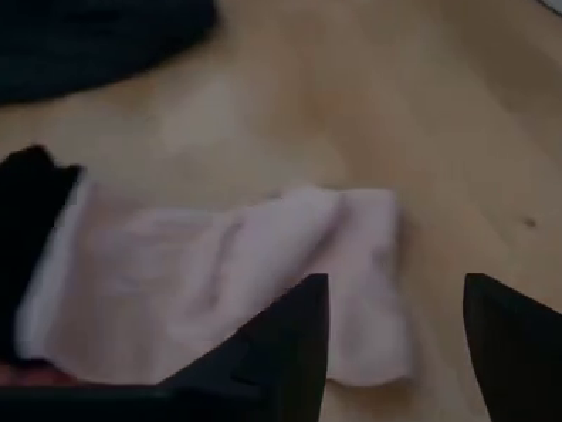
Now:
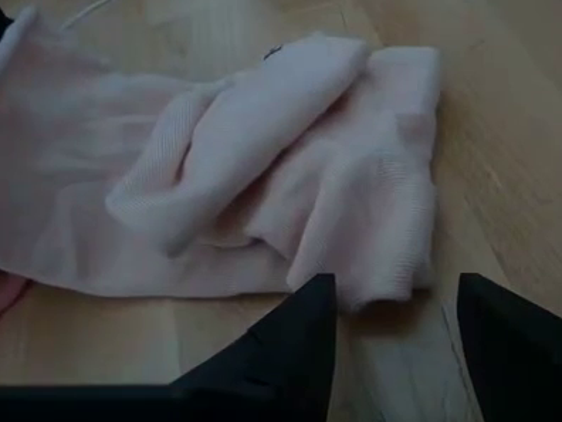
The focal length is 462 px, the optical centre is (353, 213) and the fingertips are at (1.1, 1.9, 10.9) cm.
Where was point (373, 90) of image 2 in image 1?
[351, 227]
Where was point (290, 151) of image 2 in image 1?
[293, 277]
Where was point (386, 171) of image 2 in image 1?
[369, 291]
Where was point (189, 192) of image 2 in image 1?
[225, 316]
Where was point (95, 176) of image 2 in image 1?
[141, 297]
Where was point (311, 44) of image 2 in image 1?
[304, 195]
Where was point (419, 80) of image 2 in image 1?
[383, 219]
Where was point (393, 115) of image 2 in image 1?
[368, 248]
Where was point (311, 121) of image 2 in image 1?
[307, 255]
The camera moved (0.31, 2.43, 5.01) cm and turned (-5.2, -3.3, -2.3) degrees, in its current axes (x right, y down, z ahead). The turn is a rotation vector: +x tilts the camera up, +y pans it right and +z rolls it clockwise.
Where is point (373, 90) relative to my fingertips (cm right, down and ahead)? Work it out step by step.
Match in image 1: (351, 227)
Lens distortion: small
Corrected for the turn = (351, 227) rotated by (5.2, 3.3, 2.3) degrees = (378, 185)
Parallax in y = 185 - 90 = 95 px
Pixels from centre = 185 - 213 = -28 px
Depth = (focal length * move down - pixels from centre * move ahead) / parallax = (462 * 2.43 - (-28) * 5.01) / 95 = (1122.66 - (-140.28)) / 95 = 1262.94 / 95 = 13.3 cm
Right of the camera = (x - centre x) * depth / focal length = (373 - 353) * 13.3 / 462 = 0.6 cm
Down from the camera = (y - centre y) * depth / focal length = (90 - 213) * 13.3 / 462 = -3.5 cm
Offset = (right, down, depth) - fingertips = (0.6, -3.5, 13.3) - (1.1, 1.9, 10.9) = (-0.5, -5.4, 2.4) cm
Between the fingers? no
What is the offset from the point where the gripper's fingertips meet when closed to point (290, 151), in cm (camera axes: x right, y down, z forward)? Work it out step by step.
Match in image 1: (293, 277)
Lens distortion: small
Corrected for the turn = (293, 277) rotated by (5.2, 3.3, 2.3) degrees = (319, 233)
Parallax in y = 233 - 151 = 82 px
Pixels from centre = 233 - 213 = 20 px
Depth = (focal length * move down - pixels from centre * move ahead) / parallax = (462 * 2.43 - 20 * 5.01) / 82 = (1122.66 - 100.2) / 82 = 1022.46 / 82 = 12.5 cm
Right of the camera = (x - centre x) * depth / focal length = (290 - 353) * 12.5 / 462 = -1.7 cm
Down from the camera = (y - centre y) * depth / focal length = (151 - 213) * 12.5 / 462 = -1.7 cm
Offset = (right, down, depth) - fingertips = (-1.7, -1.7, 12.5) - (1.1, 1.9, 10.9) = (-2.8, -3.6, 1.6) cm
Between the fingers? no
